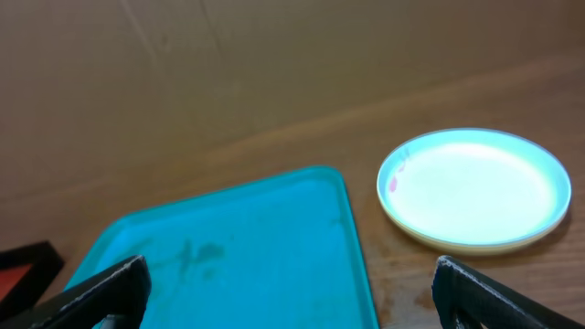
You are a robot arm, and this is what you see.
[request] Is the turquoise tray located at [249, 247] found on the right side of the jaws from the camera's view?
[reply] No.
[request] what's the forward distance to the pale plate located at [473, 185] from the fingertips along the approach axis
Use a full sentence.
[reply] Ignoring sideways offset, the pale plate located at [473, 185] is ahead of the fingertips along the tool axis by 23.7 cm.
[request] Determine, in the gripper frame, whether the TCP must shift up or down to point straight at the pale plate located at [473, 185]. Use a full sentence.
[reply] To aim directly at the pale plate located at [473, 185], the end effector must shift, in its own frame, down.
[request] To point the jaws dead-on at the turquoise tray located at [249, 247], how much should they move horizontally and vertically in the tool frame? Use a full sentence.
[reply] The sideways and vertical offset from the gripper's axis to the turquoise tray located at [249, 247] is 5.5 cm left and 19.0 cm down.
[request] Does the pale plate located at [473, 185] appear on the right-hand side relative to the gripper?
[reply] Yes.
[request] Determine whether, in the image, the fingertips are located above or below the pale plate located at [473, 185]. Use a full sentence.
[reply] The fingertips appear below the pale plate located at [473, 185] in the image.
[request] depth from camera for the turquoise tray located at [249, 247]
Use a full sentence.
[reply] The distance from the camera to the turquoise tray located at [249, 247] is 38.9 cm.
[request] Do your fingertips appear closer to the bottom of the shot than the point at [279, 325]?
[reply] No.
